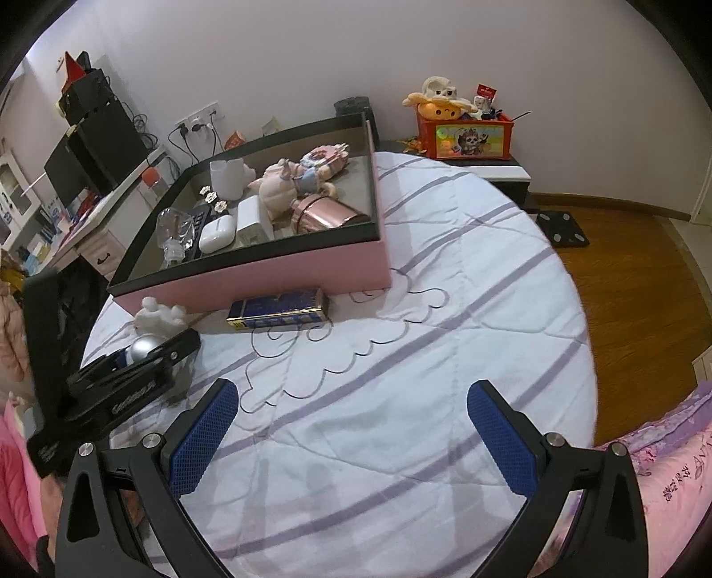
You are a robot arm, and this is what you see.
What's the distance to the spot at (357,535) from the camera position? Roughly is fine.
Its depth is about 11 centimetres.
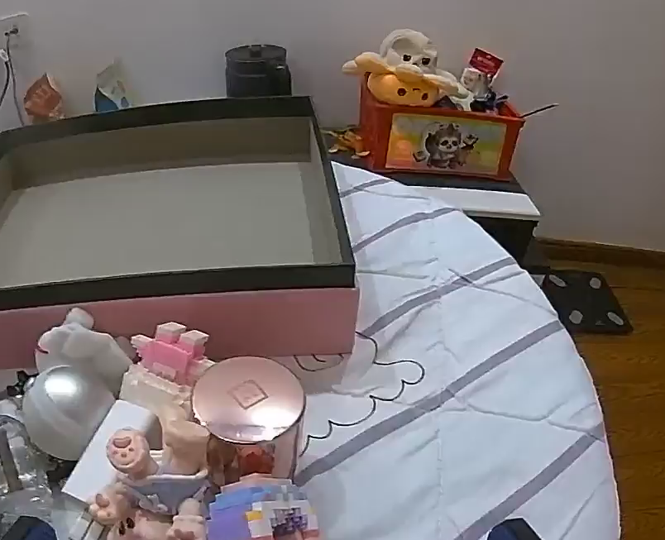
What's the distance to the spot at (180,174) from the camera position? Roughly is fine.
Its depth is about 42 centimetres.
